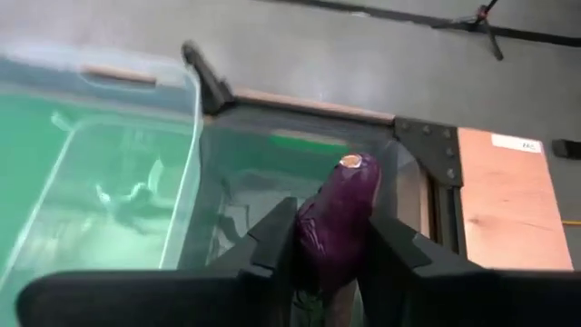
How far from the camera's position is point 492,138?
0.932 feet

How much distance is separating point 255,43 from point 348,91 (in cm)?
49.9

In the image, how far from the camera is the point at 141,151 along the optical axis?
0.859 feet

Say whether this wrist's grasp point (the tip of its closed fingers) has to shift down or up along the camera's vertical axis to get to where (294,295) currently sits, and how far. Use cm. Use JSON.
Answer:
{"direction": "down", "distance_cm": 2.4}

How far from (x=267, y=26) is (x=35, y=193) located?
4.609 ft

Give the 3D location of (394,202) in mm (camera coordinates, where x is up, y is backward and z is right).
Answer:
(-33, -243, 87)

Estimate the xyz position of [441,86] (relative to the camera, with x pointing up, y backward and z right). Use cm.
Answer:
(35.4, -138.2, 71.7)

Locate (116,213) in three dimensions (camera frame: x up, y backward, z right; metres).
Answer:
(-0.042, -0.239, -0.141)

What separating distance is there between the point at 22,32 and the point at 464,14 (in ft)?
7.19

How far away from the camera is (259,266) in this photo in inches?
2.39

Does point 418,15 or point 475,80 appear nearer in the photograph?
point 475,80

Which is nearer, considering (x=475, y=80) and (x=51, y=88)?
(x=51, y=88)

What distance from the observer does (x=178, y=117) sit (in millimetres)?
271

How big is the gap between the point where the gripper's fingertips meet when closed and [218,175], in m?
0.16

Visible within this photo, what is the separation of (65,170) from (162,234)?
105 mm

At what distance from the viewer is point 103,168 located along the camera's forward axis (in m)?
0.25

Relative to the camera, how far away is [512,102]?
1375 mm

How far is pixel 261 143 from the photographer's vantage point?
0.22 metres

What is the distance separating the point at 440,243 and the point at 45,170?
327 mm

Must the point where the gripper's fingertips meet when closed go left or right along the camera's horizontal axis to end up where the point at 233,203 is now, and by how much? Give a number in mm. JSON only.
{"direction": "left", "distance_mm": 57}

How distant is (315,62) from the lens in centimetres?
138.3

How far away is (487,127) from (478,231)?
4.294 ft

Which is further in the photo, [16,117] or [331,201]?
[16,117]

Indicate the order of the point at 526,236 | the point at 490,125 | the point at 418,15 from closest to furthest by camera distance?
the point at 526,236 → the point at 490,125 → the point at 418,15

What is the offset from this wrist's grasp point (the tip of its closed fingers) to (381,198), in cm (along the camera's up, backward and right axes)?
(-1.2, -13.5, 6.6)

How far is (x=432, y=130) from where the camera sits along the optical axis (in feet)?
0.84

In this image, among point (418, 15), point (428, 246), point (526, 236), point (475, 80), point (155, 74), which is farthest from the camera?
point (418, 15)
